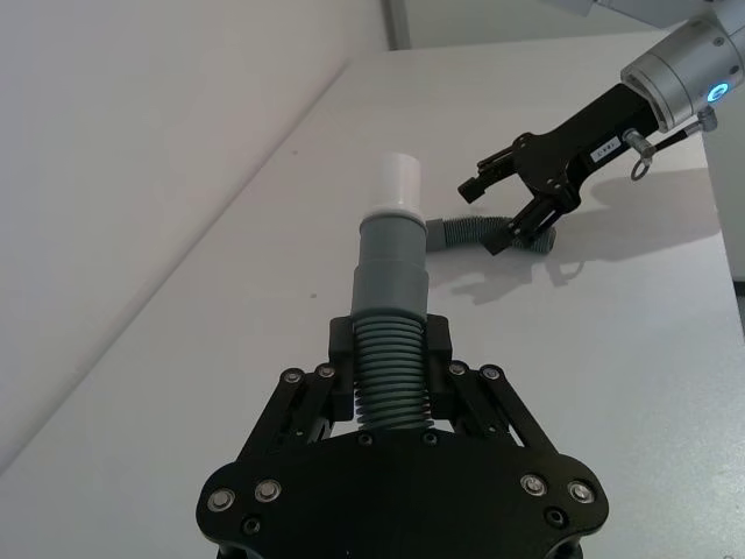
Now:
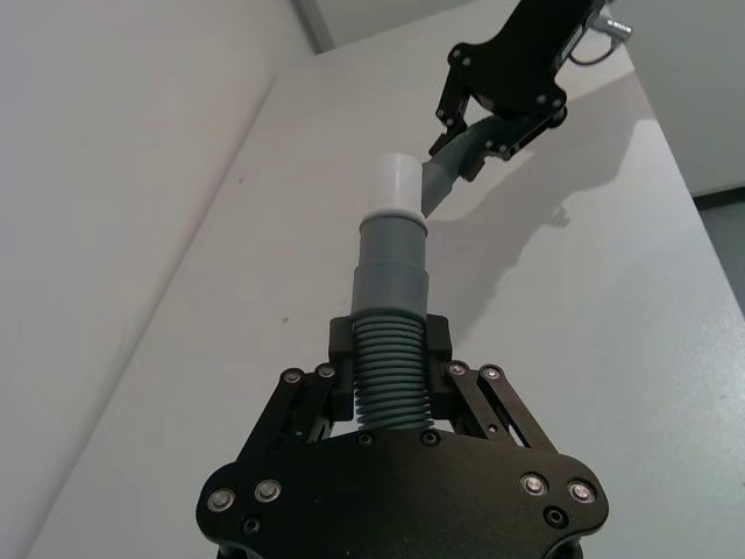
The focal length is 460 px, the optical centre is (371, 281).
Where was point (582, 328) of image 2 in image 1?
[605, 381]
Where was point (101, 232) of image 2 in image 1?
[166, 171]
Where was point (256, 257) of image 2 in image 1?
[303, 233]
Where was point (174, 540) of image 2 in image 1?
[174, 478]
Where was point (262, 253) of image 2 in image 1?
[309, 230]
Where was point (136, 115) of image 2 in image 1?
[222, 69]
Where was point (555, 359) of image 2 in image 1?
[573, 403]
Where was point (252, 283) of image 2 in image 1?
[294, 256]
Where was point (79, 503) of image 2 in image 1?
[90, 420]
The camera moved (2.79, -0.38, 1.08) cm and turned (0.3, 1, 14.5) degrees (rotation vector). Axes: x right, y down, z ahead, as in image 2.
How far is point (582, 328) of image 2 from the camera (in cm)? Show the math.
Same point in image 1: (605, 381)
Lens distortion: small
With the camera's turn undone = (605, 381) rotated by (-0.3, -1, -14.5) degrees = (613, 322)
Parallax in x = 613 − 582 = 31 px
Pixels from centre = 613 − 371 = 242 px
Depth = (focal length × move right − pixels from centre × move ahead) / parallax = (460 × 2.79 − 242 × 1.08) / 31 = (1283.4 − 261.36) / 31 = 1022.04 / 31 = 33.0 cm
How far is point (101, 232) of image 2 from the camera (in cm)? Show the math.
Same point in image 1: (166, 171)
Lens distortion: small
With the camera's turn undone = (166, 171) rotated by (-0.3, -1, -14.5) degrees = (136, 229)
Parallax in x = 136 − 101 = 35 px
Pixels from centre = 136 − 371 = -235 px
Depth = (focal length × move right − pixels from centre × move ahead) / parallax = (460 × 2.79 − (-235) × 1.08) / 35 = (1283.4 − (-253.8)) / 35 = 1537.2 / 35 = 43.9 cm
